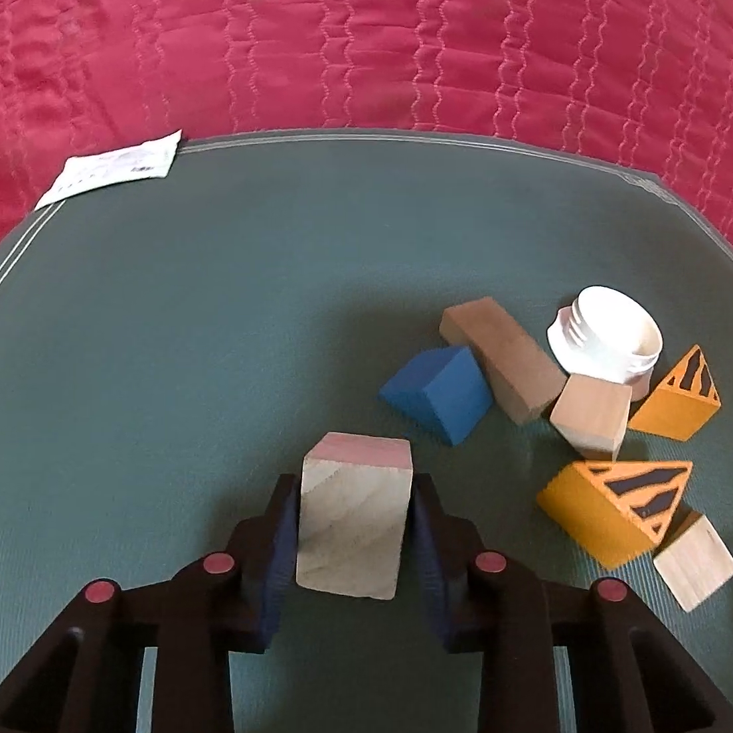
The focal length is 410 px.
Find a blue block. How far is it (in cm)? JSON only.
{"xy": [438, 392], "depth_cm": 14.4}
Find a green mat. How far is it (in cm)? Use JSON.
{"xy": [157, 343], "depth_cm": 17.6}
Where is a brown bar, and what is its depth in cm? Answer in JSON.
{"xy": [501, 356], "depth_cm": 15.9}
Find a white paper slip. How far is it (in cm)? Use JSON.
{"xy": [117, 168], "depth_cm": 31.2}
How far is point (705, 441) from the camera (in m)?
0.15
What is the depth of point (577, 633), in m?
0.06
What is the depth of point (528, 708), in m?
0.04
